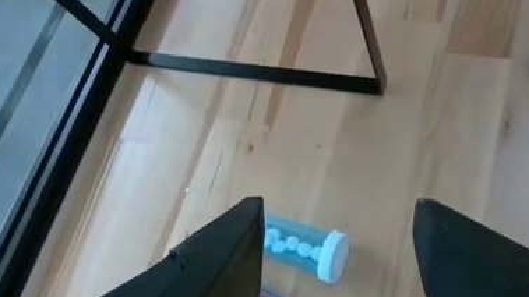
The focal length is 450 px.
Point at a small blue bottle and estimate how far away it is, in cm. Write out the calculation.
Position in the image: (310, 248)
Opposite edges: (298, 268), (309, 226)
Size in the image = sqrt((309 - 298)**2 + (268 - 226)**2) = 43 px
Real size ~ 2.2 cm
Distance = focal length * real size / size in the image = 450 * 2.2 / 43 = 23.0 cm
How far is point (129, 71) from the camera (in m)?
0.340
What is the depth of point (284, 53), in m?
0.305
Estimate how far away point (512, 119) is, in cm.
24.5
